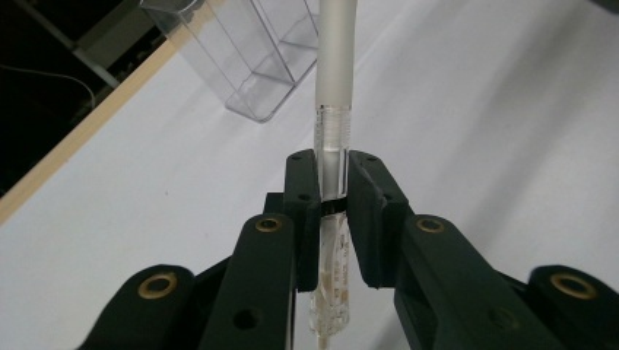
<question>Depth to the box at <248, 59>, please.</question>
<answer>22.0 cm.</answer>
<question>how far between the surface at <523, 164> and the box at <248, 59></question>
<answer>18.1 cm.</answer>
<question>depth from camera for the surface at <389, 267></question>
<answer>8.2 cm.</answer>
